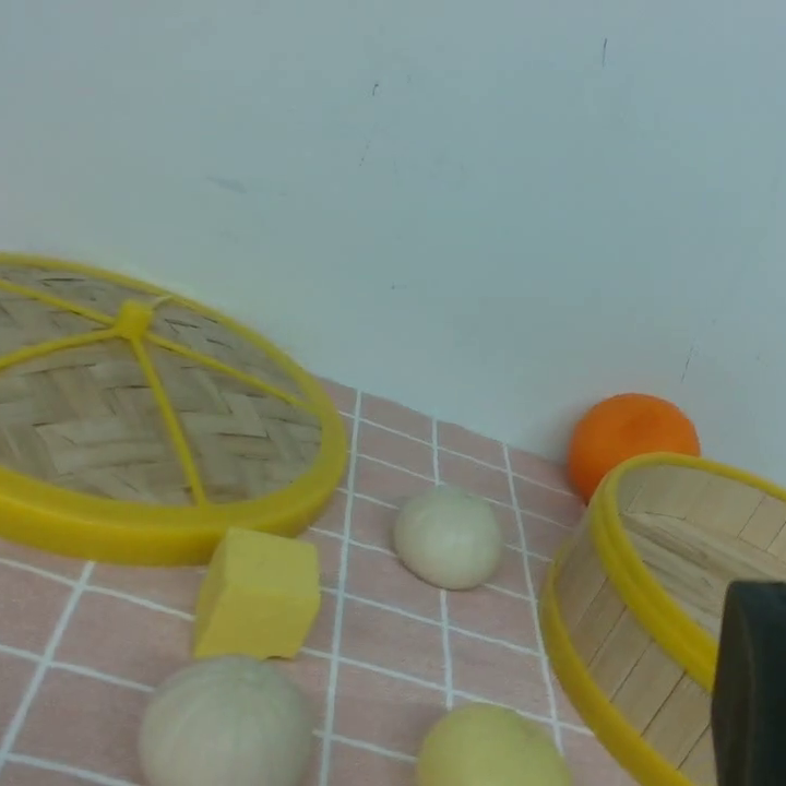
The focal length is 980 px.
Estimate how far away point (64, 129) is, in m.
0.516
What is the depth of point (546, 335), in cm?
59.1
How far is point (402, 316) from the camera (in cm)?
57.8
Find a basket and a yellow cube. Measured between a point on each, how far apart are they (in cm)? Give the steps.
Basket: pixel (690, 527), depth ≈ 55.4 cm
Yellow cube: pixel (258, 596), depth ≈ 35.0 cm
Difference in the image plane ≈ 19.6 cm
Depth difference = 55.4 - 35.0 = 20.4 cm
Total distance = √(difference in the image plane² + depth difference²) = √(19.6² + 20.4²) = 28.3 cm
